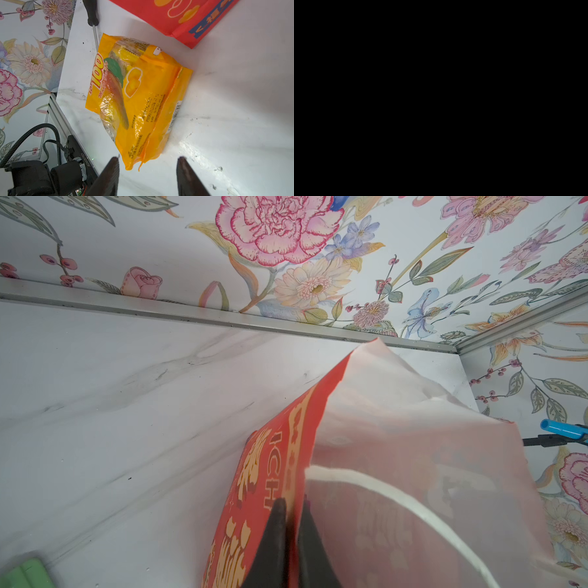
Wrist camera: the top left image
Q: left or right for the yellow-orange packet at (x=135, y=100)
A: left
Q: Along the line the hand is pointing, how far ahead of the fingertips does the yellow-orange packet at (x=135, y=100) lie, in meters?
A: 0.072
